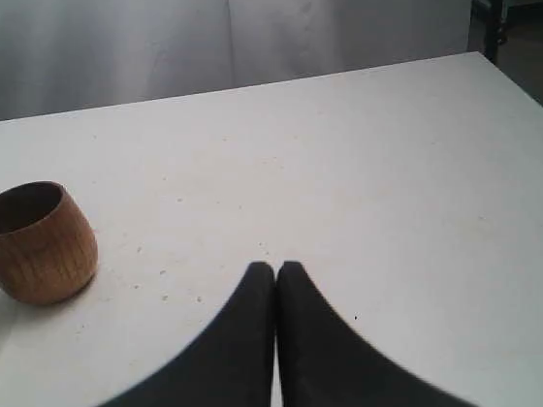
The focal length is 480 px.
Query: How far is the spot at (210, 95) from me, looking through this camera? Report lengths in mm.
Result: About 665 millimeters
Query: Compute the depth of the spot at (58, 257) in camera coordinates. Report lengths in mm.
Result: About 350 millimeters
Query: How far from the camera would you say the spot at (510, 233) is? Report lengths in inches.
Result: About 15.0 inches
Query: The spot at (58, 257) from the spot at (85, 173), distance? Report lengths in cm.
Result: About 19.4 centimeters
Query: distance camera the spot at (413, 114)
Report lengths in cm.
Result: About 55.5 centimeters
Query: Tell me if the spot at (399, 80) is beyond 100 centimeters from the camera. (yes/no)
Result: No
